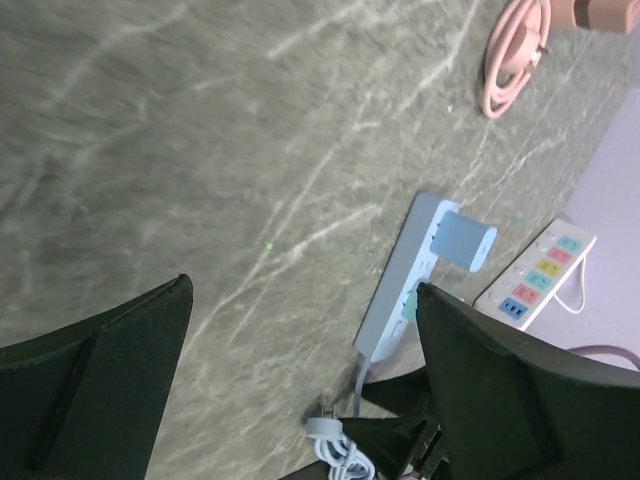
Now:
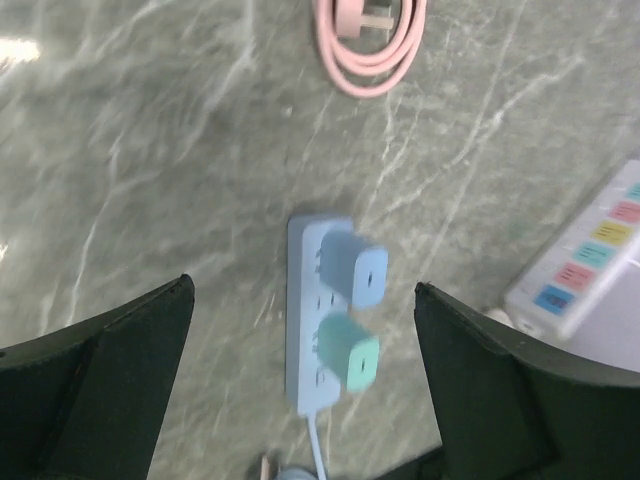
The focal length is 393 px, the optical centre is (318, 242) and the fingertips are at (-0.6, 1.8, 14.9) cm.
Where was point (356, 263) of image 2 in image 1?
[485, 235]
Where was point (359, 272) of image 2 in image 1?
[482, 242]
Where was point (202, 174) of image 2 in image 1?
[396, 135]
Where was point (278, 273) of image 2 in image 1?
[394, 234]
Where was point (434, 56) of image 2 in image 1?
[517, 103]
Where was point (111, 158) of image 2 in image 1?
[365, 99]
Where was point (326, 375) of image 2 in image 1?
[399, 329]
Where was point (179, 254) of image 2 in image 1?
[358, 196]
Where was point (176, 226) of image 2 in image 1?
[367, 172]
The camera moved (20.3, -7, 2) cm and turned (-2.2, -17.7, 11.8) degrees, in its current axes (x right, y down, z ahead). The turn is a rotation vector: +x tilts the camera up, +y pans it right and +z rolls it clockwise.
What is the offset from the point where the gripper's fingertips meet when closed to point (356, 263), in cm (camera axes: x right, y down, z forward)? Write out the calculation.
In image 1: (485, 235)
Lens distortion: small
Without the rotation = (485, 235) rotated by (2.2, 17.7, -11.8) degrees = (648, 161)
Shift in x = 648 - 356 = 292 px
Pixels from centre = 648 - 318 = 330 px
Depth = (focal length × move right - pixels from centre × move ahead) / shift = (393 × 20.3 - 330 × 2) / 292 = (7977.9 - 660) / 292 = 7317.9 / 292 = 25.1 cm
Right of the camera = (x - centre x) × depth / focal length = (356 - 318) × 25.1 / 393 = 2.4 cm
Down from the camera = (y - centre y) × depth / focal length = (263 - 242) × 25.1 / 393 = 1.3 cm
From the fingertips = (right, down, depth) - fingertips = (2.4, 1.3, 25.1) - (-0.6, 1.8, 14.9) = (3.0, -0.5, 10.2) cm
Would the fingertips close on that exact spot? no
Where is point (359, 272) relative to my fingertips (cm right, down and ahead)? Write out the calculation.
In image 1: (482, 242)
Lens distortion: small
Without the rotation = (482, 242) rotated by (2.2, 17.7, -11.8) degrees = (645, 170)
Shift in x = 645 - 359 = 286 px
Pixels from centre = 645 - 318 = 327 px
Depth = (focal length × move right - pixels from centre × move ahead) / shift = (393 × 20.3 - 327 × 2) / 286 = (7977.9 - 654) / 286 = 7323.9 / 286 = 25.6 cm
Right of the camera = (x - centre x) × depth / focal length = (359 - 318) × 25.6 / 393 = 2.7 cm
Down from the camera = (y - centre y) × depth / focal length = (272 - 242) × 25.6 / 393 = 2.0 cm
From the fingertips = (right, down, depth) - fingertips = (2.7, 2.0, 25.6) - (-0.6, 1.8, 14.9) = (3.3, 0.2, 10.7) cm
Would the fingertips close on that exact spot? no
